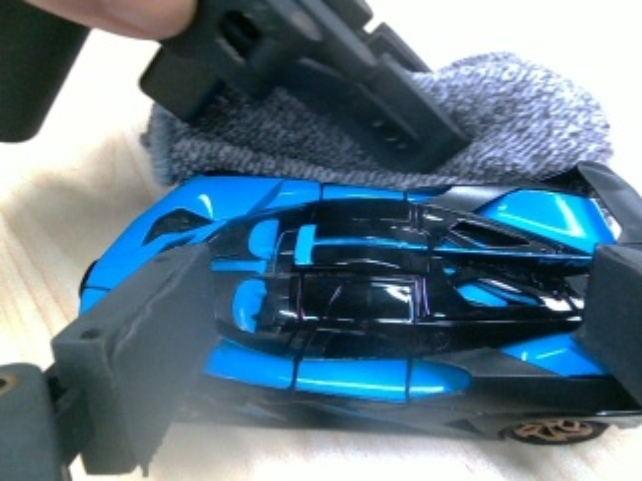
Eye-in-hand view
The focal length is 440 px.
Q: Compute the depth of the car @ x=366, y=301 in camera coordinates. I need it in millimetres. A rough figure will do.
A: 94mm
Q: is point x=285, y=451 further away than 200mm from cam
Write 1 for yes and 0 for no.
A: 0
Q: How long would a straight line from point x=47, y=167 to point x=386, y=113 be in millimetres? A rough figure will do.
A: 138mm
Q: What's the distance to point x=402, y=349 from the camera position in millimetres? A rough figure will do.
A: 92mm
Q: Point x=47, y=167 or point x=452, y=359: which one is farther away from the camera?
A: point x=47, y=167
Q: Depth to point x=386, y=113, please. I need it in millimetres. A rough figure will do.
A: 117mm
Q: From the camera's point of view, is point x=259, y=331 more than 49mm away? Write 1 for yes and 0 for no.
A: 1
